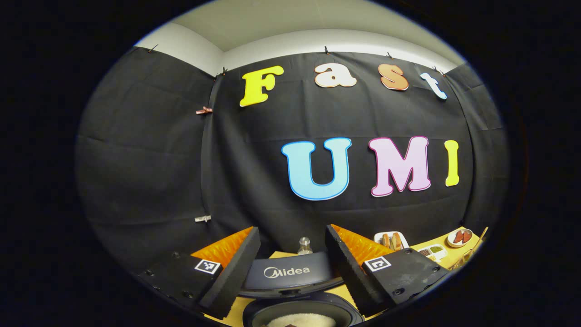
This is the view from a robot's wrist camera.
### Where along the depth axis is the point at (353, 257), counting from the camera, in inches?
That's 2.8 inches.

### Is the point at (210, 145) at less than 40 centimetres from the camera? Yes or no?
no

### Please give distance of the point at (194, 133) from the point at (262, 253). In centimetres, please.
Approximately 86.1 centimetres.

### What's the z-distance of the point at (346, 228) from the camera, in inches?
I'd estimate 22.2 inches.

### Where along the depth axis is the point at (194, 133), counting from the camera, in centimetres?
It's roughly 69.0 centimetres from the lens.

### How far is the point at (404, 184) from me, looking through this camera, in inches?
I'd estimate 20.0 inches.

